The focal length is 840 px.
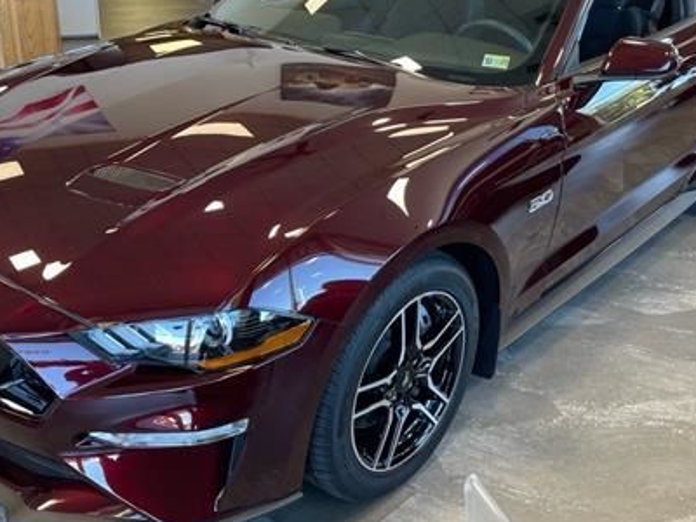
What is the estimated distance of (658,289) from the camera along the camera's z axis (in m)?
3.24

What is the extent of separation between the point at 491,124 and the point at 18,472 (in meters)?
1.33

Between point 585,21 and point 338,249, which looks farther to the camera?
point 585,21

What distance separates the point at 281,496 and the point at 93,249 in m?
0.64

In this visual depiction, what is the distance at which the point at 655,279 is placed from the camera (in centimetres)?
332

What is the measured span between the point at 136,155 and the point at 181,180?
174 mm

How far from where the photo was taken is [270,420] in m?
1.65

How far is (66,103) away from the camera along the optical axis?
2140 millimetres

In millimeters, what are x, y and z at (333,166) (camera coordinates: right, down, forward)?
(-33, -208, 1827)

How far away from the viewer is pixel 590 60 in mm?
2481

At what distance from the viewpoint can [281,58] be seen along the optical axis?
2425 mm

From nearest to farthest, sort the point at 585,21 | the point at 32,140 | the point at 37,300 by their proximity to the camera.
the point at 37,300
the point at 32,140
the point at 585,21

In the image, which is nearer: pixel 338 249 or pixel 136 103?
pixel 338 249

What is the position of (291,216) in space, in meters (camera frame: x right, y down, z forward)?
(-0.11, -0.09, 1.68)

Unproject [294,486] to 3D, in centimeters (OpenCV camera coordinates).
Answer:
(-11, 47, 178)

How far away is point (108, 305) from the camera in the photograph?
151 cm

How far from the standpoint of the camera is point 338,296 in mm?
1673

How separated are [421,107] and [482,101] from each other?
0.56ft

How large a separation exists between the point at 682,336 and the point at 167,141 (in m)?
1.94

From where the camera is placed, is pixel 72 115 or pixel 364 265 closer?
pixel 364 265

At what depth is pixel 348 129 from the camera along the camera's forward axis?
6.45 feet

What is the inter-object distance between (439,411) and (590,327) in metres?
0.99

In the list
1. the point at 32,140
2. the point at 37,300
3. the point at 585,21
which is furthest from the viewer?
the point at 585,21
